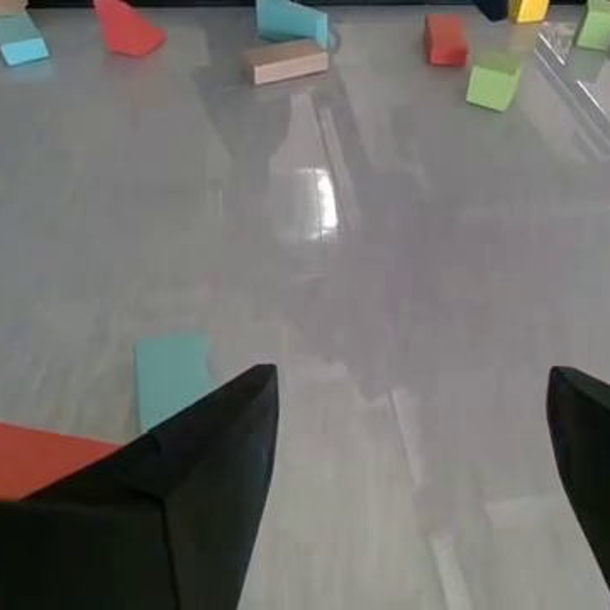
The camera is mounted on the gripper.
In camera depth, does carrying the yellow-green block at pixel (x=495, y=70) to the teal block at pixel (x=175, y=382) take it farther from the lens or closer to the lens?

closer

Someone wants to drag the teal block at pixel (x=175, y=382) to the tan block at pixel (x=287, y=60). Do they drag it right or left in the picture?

right

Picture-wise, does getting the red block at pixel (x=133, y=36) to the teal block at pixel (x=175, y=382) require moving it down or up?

down

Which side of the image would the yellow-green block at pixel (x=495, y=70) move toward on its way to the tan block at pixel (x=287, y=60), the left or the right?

left

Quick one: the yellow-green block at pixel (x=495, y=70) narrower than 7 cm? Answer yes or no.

Yes

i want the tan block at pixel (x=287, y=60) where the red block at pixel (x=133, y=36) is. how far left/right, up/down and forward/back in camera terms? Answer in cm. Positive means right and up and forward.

(-12.2, 2.4, 1.1)

